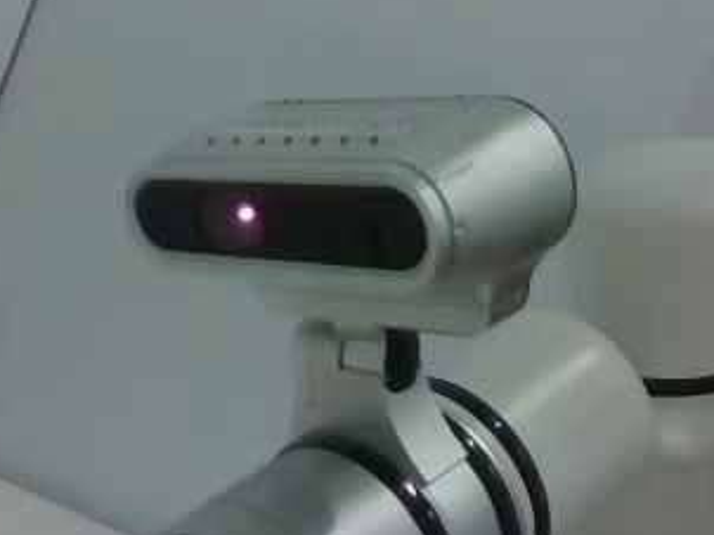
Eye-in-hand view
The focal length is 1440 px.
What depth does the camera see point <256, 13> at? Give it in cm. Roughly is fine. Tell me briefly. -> The depth is 87 cm.
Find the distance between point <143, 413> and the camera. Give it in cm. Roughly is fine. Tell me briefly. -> About 88 cm.
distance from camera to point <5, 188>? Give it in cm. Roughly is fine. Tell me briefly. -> Point <5, 188> sits about 90 cm away.
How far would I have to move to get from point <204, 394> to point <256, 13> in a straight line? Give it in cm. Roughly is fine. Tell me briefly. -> It comes to 23 cm.
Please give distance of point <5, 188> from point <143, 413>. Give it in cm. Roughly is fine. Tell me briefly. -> The distance is about 17 cm.
